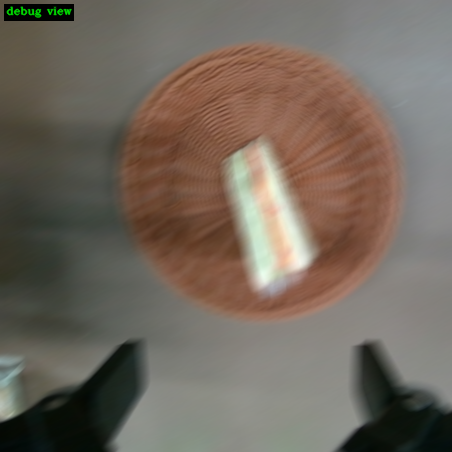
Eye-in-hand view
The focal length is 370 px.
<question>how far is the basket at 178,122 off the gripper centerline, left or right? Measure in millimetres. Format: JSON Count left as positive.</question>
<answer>{"left_mm": 95}</answer>
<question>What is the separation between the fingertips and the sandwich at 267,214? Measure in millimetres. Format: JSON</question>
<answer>{"answer_mm": 196}</answer>
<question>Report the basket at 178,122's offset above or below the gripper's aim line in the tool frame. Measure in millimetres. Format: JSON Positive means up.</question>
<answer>{"up_mm": 129}</answer>
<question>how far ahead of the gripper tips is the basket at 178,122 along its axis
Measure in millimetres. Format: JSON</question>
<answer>{"answer_mm": 255}</answer>
